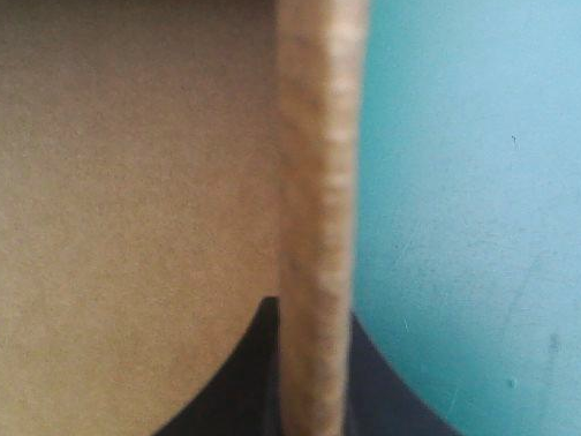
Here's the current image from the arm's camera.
| the surface at (x=395, y=231) observed depth (cm) | 43 |
| the surface at (x=375, y=257) camera depth (cm) | 43 |
| the surface at (x=505, y=32) distance from lens (cm) | 44 |
| the surface at (x=233, y=397) observed depth (cm) | 8 |
| distance camera to the surface at (x=491, y=324) (cm) | 39 |
| depth to the surface at (x=374, y=89) (cm) | 47 |
| the surface at (x=466, y=327) range from camera (cm) | 39 |
